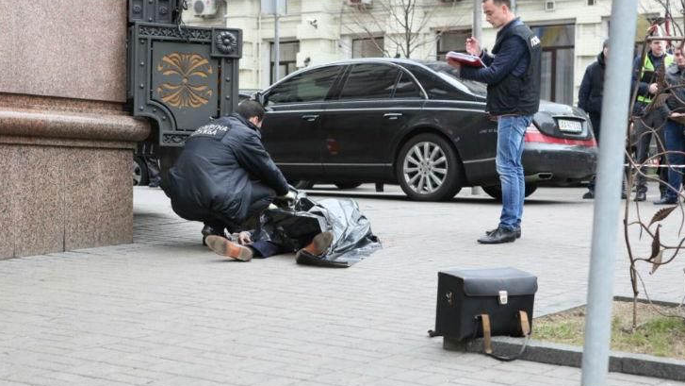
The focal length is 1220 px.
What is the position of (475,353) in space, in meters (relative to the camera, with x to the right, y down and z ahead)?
(0.61, 0.74, 5.62)

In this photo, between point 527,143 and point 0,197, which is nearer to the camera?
point 0,197

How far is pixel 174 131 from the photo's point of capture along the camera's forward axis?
9843 millimetres

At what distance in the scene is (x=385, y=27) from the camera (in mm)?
32324

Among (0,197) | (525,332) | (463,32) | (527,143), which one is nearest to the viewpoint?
(525,332)

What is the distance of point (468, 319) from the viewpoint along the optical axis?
5.54 m

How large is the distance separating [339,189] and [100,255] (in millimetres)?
9583

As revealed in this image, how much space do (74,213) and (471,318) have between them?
467 cm

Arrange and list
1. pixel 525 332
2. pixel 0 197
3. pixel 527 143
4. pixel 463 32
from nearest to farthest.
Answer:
1. pixel 525 332
2. pixel 0 197
3. pixel 527 143
4. pixel 463 32

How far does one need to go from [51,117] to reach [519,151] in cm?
370

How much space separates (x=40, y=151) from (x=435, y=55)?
76.6 ft

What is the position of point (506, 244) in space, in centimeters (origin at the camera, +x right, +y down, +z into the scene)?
(130, 41, 970)

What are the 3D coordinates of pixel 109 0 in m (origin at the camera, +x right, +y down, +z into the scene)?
(-1.84, -1.52, 9.61)

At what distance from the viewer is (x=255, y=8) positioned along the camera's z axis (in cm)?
3501

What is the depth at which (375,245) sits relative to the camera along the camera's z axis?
939 centimetres

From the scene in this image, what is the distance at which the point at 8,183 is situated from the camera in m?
8.84

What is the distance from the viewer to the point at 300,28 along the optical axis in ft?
111

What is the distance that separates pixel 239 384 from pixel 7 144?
14.6 ft

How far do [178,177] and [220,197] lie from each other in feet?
1.30

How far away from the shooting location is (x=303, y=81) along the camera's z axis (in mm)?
15659

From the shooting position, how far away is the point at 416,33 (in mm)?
31434

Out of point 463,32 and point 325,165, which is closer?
point 325,165

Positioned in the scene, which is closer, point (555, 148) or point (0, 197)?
point (0, 197)
